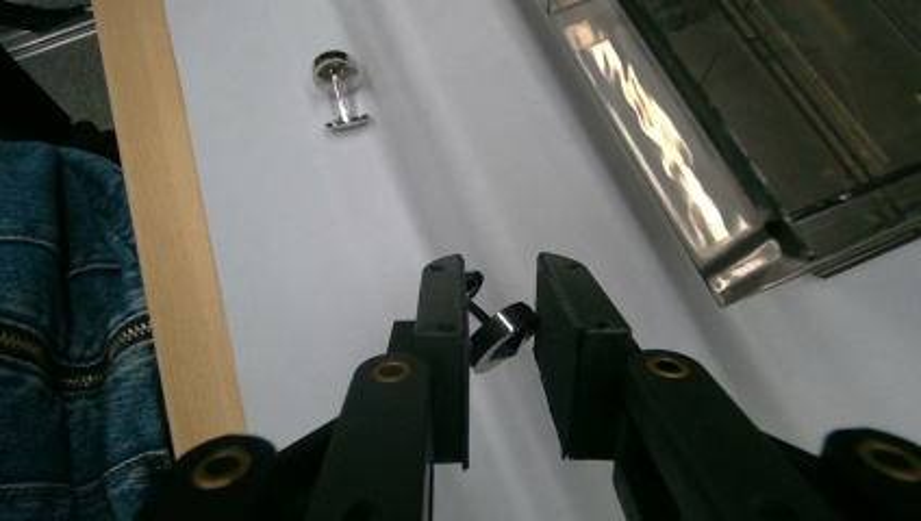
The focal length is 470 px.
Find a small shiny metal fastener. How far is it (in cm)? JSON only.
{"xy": [337, 79], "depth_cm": 18.8}
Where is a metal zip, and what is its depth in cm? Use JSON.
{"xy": [74, 380], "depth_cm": 20.5}
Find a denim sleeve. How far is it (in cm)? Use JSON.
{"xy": [85, 437], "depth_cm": 19.2}
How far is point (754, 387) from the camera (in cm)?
15.2
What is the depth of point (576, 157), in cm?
17.9
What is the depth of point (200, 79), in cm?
20.3
